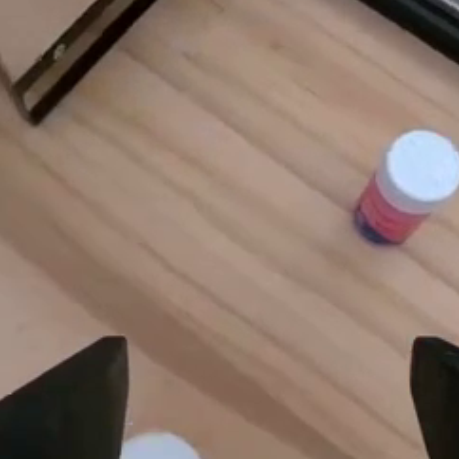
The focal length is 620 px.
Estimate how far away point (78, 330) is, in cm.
35.6
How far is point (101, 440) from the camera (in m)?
0.088
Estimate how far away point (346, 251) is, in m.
0.373
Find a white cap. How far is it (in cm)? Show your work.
Pixel: (420, 175)
Edges: (389, 201), (450, 141)
Apparent size = sqrt((450 - 389)^2 + (201 - 141)^2) = 86 px
Real size: about 4.2 cm
Depth = focal length * real size / apparent size = 620 * 4.2 / 86 = 30.3 cm
